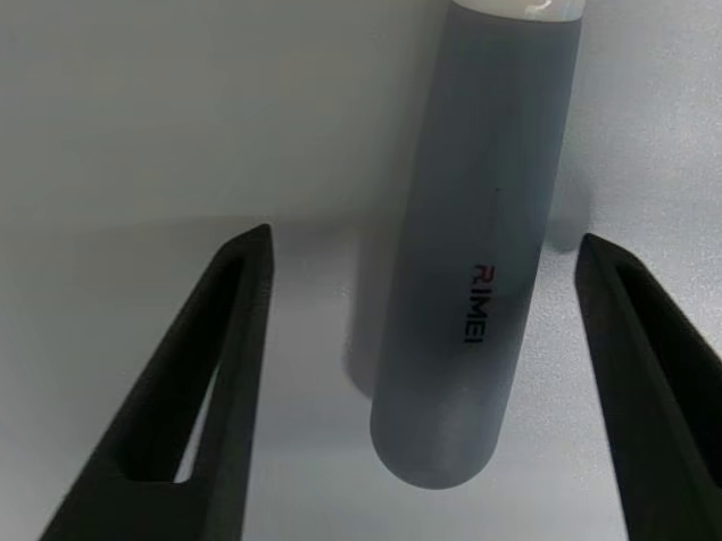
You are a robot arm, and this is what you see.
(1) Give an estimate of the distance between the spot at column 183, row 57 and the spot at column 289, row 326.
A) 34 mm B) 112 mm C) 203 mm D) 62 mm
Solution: D) 62 mm
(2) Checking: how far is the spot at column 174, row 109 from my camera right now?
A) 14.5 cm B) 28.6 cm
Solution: A) 14.5 cm
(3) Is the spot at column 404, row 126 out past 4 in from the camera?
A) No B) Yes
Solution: B) Yes
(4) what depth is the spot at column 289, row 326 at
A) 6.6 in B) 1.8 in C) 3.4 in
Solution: A) 6.6 in
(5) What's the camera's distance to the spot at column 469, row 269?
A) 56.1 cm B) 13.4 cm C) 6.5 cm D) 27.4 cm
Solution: B) 13.4 cm
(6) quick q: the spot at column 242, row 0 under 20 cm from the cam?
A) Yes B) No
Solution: A) Yes
